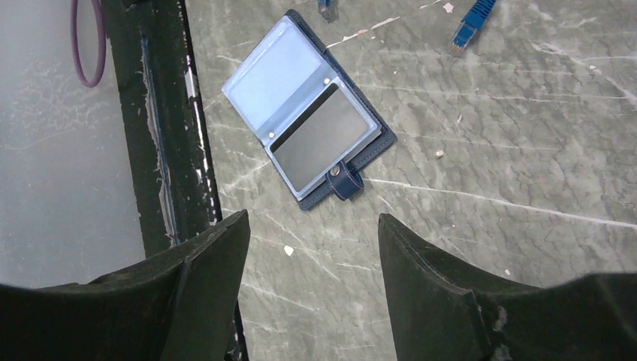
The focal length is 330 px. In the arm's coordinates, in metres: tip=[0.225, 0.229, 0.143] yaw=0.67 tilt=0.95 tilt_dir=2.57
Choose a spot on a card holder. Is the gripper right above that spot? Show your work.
Card holder: pixel (317, 125)
Going straight down, the gripper lands at: (385, 202)
Error right in the picture: about -0.056 m
Error up in the picture: about 0.065 m
Picture right, in the arm's axes = (cos(yaw), sin(yaw)) = (cos(0.67), sin(0.67)) = (0.784, 0.621)
Picture up, in the arm's axes = (-sin(yaw), cos(yaw)) = (-0.621, 0.784)
Move = error right * picture right + error up * picture up = -0.056 * (0.784, 0.621) + 0.065 * (-0.621, 0.784) = (-0.084, 0.016) m
New position = tip + move = (0.225, 0.229) + (-0.084, 0.016) = (0.141, 0.245) m
Distance to move = sqrt((-0.084)^2 + 0.016^2) = 0.086 m
Lined up (within 0.02 m)? 0.086 >= 0.02, so no
